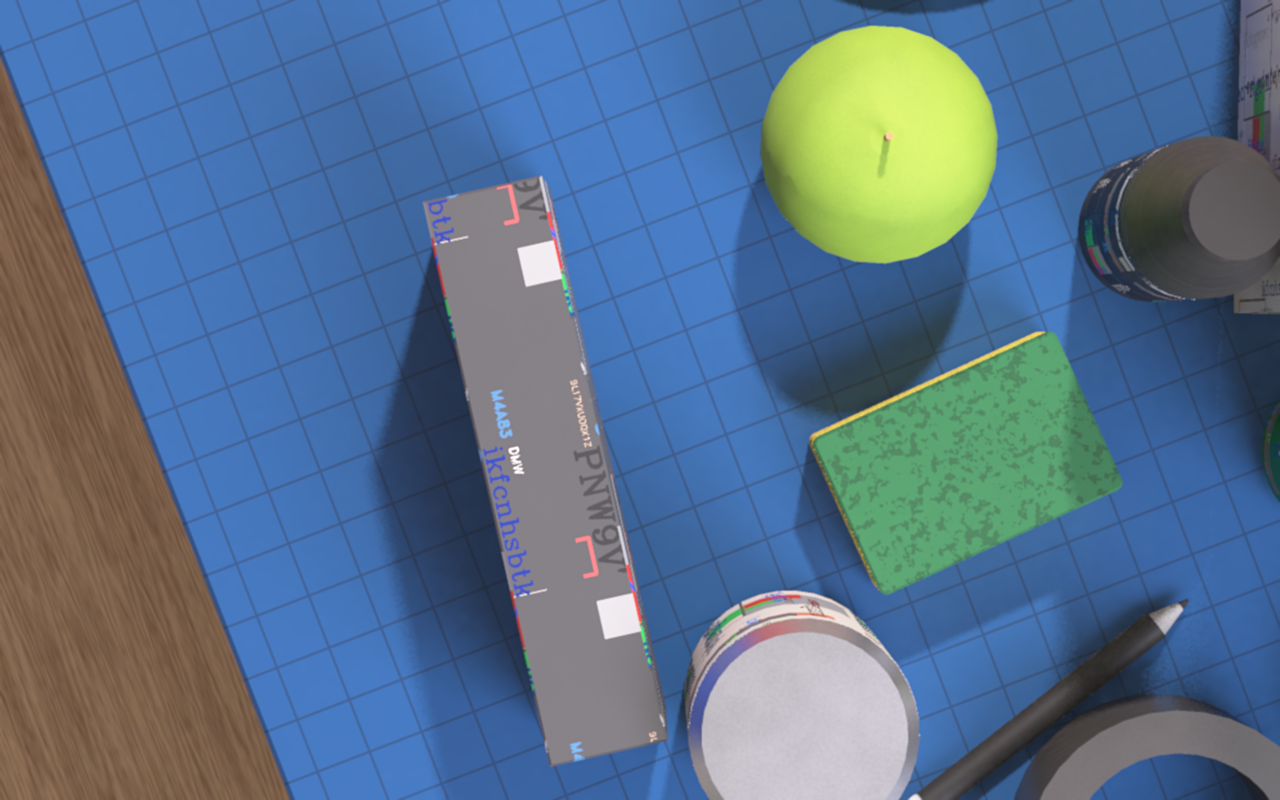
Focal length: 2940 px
<question>Looking at this photo, what's the depth of the bottle at (1183, 221) in inches?</question>
<answer>35.5 inches from the camera.</answer>
<question>The can at (798, 705) — depth in inches?</question>
<answer>About 36.9 inches.</answer>
<question>Kindly provide the distance between the bottle at (1183, 221) and the box at (548, 470). [inches]</question>
<answer>About 8.6 inches apart.</answer>
<question>If I'm looking through this camera, how far away is the box at (548, 470) in inches?</question>
<answer>37.7 inches.</answer>
<question>Give me the range from the camera to the sponge at (965, 461). [inches]</question>
<answer>The camera is 40.0 inches from the sponge at (965, 461).</answer>
<question>What's the depth to pixel (881, 539) in inches?</question>
<answer>The depth is 40.0 inches.</answer>
